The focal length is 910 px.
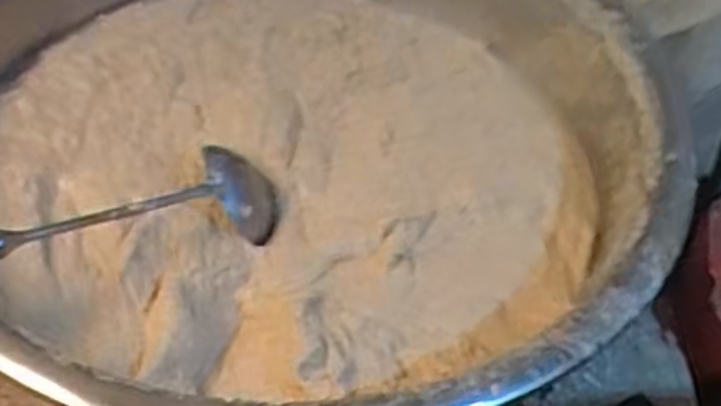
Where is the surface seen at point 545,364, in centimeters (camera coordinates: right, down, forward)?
(11.0, 9.8, 54.8)

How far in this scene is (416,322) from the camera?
0.66 m

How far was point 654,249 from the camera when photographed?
23.91 inches

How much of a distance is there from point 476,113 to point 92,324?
1.301ft

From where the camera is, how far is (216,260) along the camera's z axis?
0.69m

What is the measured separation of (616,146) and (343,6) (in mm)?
307

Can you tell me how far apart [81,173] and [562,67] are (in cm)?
43.4

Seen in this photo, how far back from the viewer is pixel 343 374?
1.998 ft

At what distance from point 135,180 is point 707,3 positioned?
1.699ft

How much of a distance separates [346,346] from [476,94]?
0.33m

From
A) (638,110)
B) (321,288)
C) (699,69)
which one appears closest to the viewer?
(321,288)

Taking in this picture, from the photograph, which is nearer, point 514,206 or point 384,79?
point 514,206

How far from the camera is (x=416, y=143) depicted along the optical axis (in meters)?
0.83

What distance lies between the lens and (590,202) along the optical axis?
74.5cm

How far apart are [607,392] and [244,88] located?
1.406ft

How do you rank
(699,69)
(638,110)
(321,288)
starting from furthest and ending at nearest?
(699,69), (638,110), (321,288)

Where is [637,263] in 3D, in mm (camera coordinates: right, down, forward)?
(180, 41, 606)

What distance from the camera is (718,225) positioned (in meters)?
0.80

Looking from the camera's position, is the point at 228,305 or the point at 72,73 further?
the point at 72,73

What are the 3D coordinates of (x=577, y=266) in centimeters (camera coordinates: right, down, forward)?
(16.5, 5.0, 70.5)

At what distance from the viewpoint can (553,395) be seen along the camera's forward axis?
0.74m

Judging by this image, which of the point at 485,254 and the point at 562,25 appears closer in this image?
the point at 485,254

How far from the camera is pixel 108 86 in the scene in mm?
865
